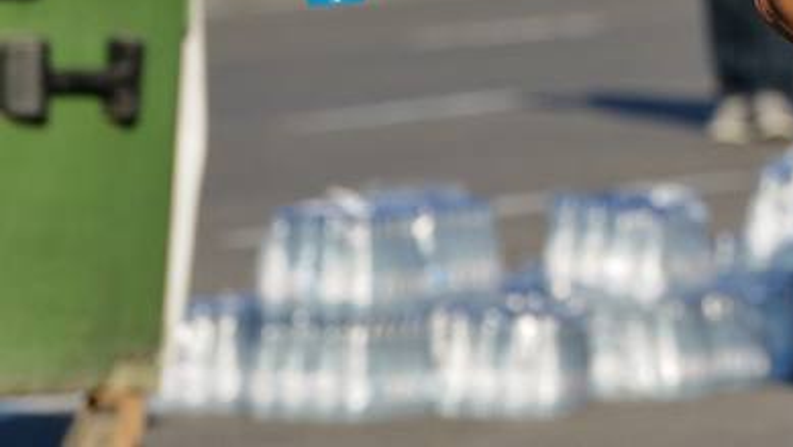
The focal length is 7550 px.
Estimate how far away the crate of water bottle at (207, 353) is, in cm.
1680.3
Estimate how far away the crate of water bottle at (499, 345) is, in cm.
1660.6
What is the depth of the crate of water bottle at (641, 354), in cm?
1706.0
